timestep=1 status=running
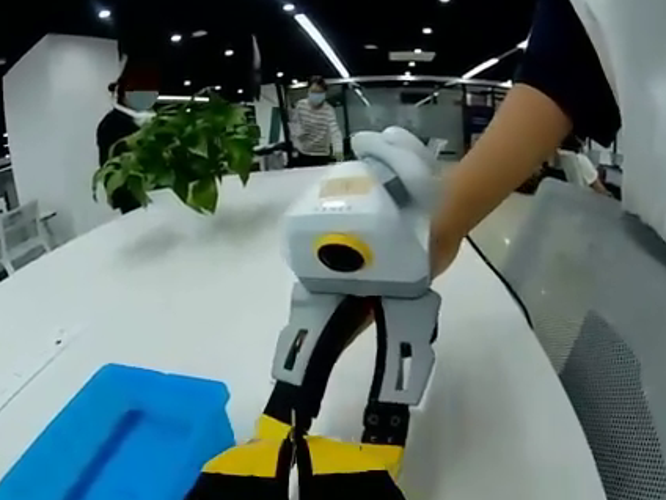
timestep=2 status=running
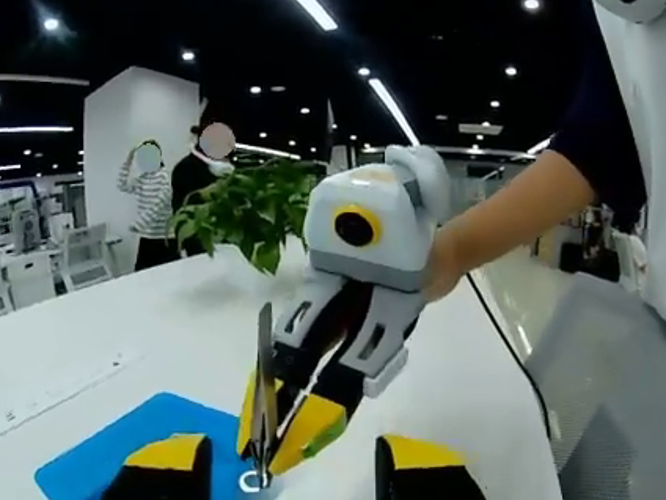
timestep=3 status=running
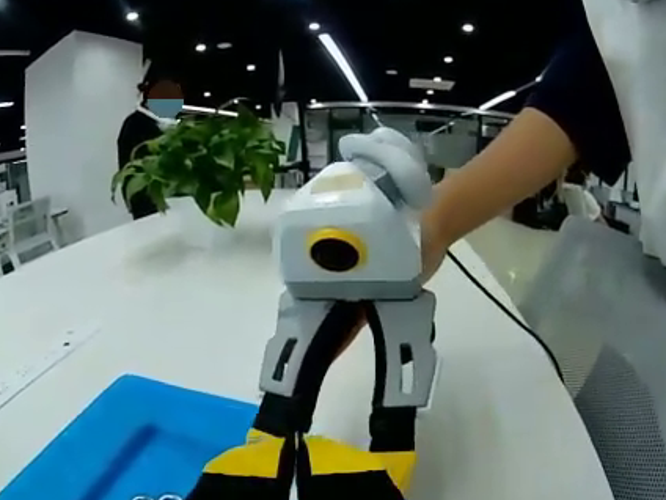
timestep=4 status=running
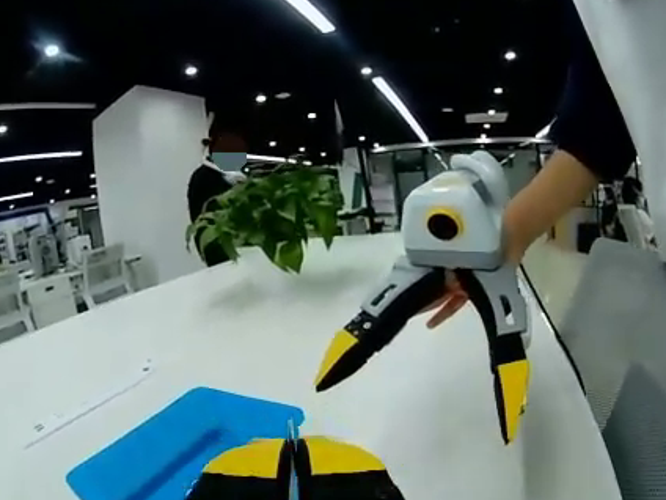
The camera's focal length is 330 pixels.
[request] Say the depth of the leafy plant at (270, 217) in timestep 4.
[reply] 29.7 in
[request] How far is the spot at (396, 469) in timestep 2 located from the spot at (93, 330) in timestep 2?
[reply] 26.8 in
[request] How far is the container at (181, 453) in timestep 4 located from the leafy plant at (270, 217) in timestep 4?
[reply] 22.8 in
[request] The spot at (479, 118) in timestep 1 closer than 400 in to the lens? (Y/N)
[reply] Y
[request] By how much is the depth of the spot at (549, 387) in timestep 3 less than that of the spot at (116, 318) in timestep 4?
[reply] 17.8 in
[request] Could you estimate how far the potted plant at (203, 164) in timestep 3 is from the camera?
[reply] 24.8 in
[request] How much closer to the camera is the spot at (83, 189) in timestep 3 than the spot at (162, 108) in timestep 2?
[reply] 24.2 in
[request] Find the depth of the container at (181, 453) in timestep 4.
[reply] 9.4 in
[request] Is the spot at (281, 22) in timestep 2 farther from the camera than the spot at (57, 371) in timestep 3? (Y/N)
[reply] Y
